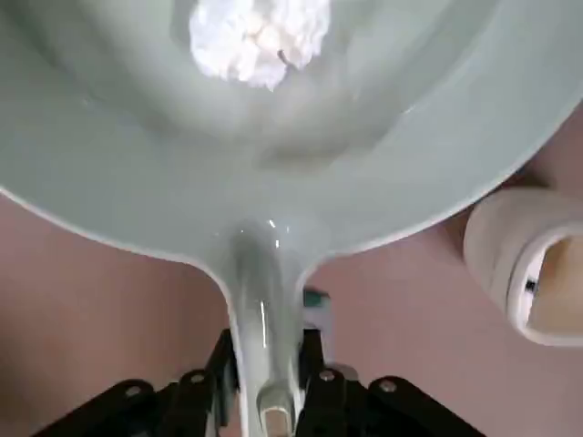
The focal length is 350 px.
What's the range from the camera to the dustpan near x=263, y=196? Roughly is fine.
168 mm.

How far does the spot at x=67, y=50 sit from the dustpan near x=263, y=196? Roughly is fine.
108 mm.

How much farther into the scene does the spot at x=432, y=94 lie than the spot at x=422, y=228? Roughly is fine.
29 mm.

What's the distance to the spot at x=463, y=401 from the camera position? Roughly is fine.
538 mm.

The spot at x=366, y=73 and the spot at x=422, y=228: distance? Roughly is fine.
82 mm.

